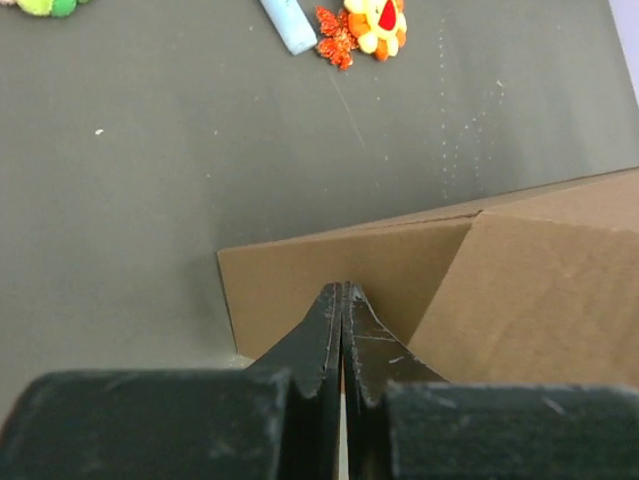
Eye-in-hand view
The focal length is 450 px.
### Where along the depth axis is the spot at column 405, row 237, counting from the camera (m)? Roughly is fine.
~0.15 m

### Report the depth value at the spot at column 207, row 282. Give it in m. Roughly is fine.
~0.25 m

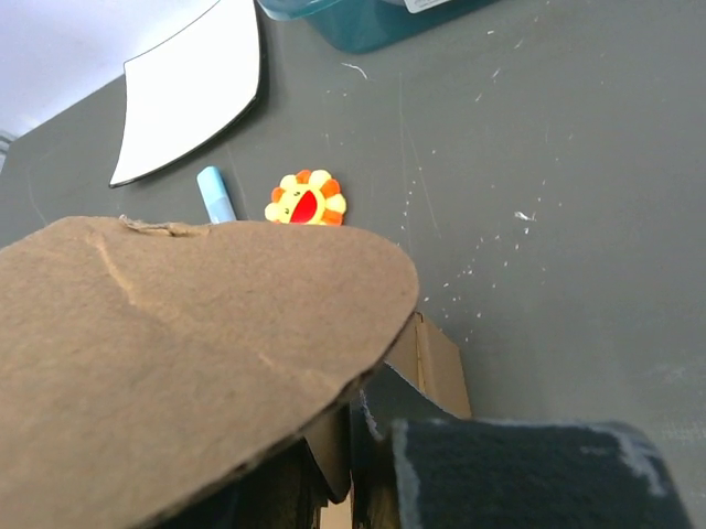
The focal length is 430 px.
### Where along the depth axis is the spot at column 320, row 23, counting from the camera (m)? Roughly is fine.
~0.36 m

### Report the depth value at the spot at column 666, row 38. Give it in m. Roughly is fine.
~0.27 m

